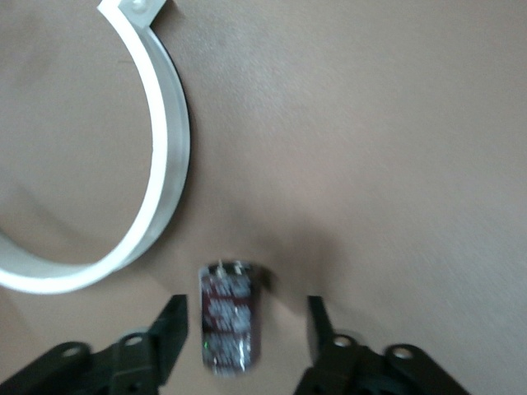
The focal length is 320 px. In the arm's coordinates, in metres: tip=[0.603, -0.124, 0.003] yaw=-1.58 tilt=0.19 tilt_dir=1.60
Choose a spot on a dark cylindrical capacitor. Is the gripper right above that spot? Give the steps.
Dark cylindrical capacitor: pixel (231, 287)
Where the gripper would land: (246, 321)
Error right in the picture ≈ -0.001 m
Error up in the picture ≈ 0.025 m
Picture right, in the arm's axes = (cos(yaw), sin(yaw)) = (cos(-1.58), sin(-1.58)) = (-0.009, -1.000)
Picture up, in the arm's axes = (-sin(yaw), cos(yaw)) = (1.000, -0.009)
Move = error right × picture right + error up × picture up = -0.001 × (-0.009, -1.000) + 0.025 × (1.000, -0.009) = (0.025, 0.001) m
Target = tip + move = (0.603, -0.124) + (0.025, 0.001) = (0.628, -0.123) m
Distance to move = √(0.025² + 0.001²) = 0.025 m
Lined up (within 0.02 m)? 0.025 ≥ 0.02, so no
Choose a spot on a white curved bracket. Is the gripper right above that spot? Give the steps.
White curved bracket: pixel (25, 271)
Where the gripper would land: (246, 321)
Error right in the picture ≈ -0.126 m
Error up in the picture ≈ 0.023 m
Picture right, in the arm's axes = (cos(yaw), sin(yaw)) = (cos(-1.58), sin(-1.58)) = (-0.009, -1.000)
Picture up, in the arm's axes = (-sin(yaw), cos(yaw)) = (1.000, -0.009)
Move = error right × picture right + error up × picture up = -0.126 × (-0.009, -1.000) + 0.023 × (1.000, -0.009) = (0.024, 0.126) m
Target = tip + move = (0.603, -0.124) + (0.024, 0.126) = (0.627, 0.002) m
Distance to move = √(0.024² + 0.126²) = 0.128 m
Lined up (within 0.02 m)? 0.128 ≥ 0.02, so no
